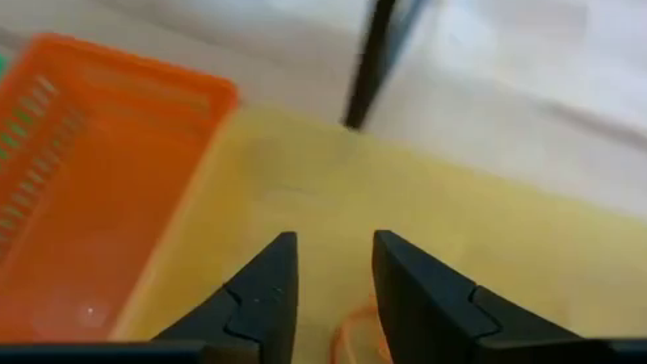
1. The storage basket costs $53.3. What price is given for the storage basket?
The storage basket costs $53.3.
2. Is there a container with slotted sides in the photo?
Yes, there is.
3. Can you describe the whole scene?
A dark two-fingered gripper is open over a yellow surface, with a thin, curved orange item partly visible between its fingers. An orange plastic basket with slots in its side sits at the left. Behind them is a blurry pale background with a dark, leg-like bar near the top.
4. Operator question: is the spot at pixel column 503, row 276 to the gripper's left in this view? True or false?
false
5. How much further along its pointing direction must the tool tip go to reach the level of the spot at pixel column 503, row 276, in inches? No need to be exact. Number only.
4
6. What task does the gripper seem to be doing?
It seems to be reaching toward a thin orange item on the yellow surface, perhaps to pick it up.
